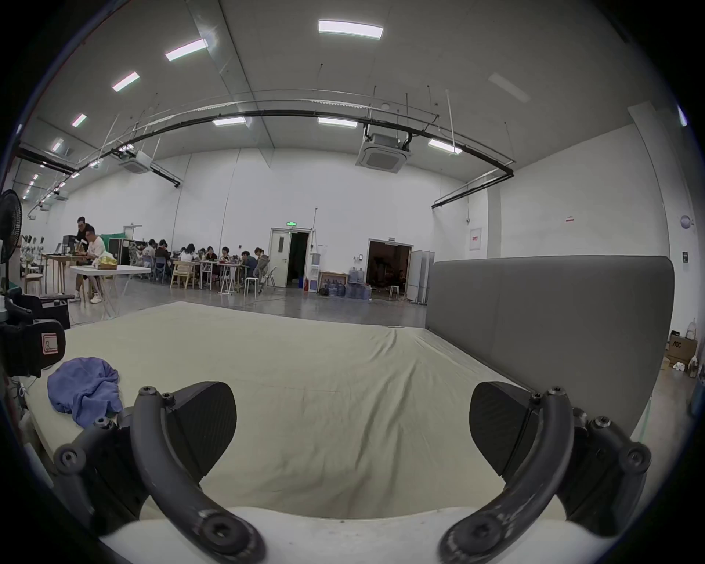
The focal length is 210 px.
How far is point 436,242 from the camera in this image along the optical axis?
7683mm

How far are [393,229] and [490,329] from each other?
702.1cm

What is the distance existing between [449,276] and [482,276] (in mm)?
314

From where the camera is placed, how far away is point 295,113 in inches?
118.78

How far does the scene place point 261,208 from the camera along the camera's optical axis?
6.740 meters

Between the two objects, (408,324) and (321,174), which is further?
(321,174)

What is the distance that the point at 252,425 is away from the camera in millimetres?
370

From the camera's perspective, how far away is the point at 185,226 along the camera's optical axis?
6290 millimetres

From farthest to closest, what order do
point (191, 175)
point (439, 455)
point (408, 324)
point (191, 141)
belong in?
point (191, 175)
point (191, 141)
point (408, 324)
point (439, 455)

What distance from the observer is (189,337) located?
748 mm

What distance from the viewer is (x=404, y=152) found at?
3596mm

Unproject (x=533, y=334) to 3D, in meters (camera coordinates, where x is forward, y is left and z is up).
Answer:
(0.565, -0.669, -0.194)

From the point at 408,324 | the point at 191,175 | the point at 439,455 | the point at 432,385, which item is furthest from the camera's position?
the point at 191,175

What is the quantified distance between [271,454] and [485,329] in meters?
0.974

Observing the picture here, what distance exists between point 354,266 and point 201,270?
489.1 cm

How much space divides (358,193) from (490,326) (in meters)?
7.224

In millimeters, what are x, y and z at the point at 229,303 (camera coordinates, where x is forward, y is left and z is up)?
(3698, 2450, -432)

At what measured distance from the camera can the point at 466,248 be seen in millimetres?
7860

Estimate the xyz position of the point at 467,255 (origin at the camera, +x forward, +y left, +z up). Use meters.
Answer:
(7.715, -4.755, 1.103)

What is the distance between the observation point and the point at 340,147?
656.2cm

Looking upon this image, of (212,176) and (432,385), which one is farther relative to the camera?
(212,176)

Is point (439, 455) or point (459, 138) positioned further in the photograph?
point (459, 138)

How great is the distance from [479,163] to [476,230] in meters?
2.655
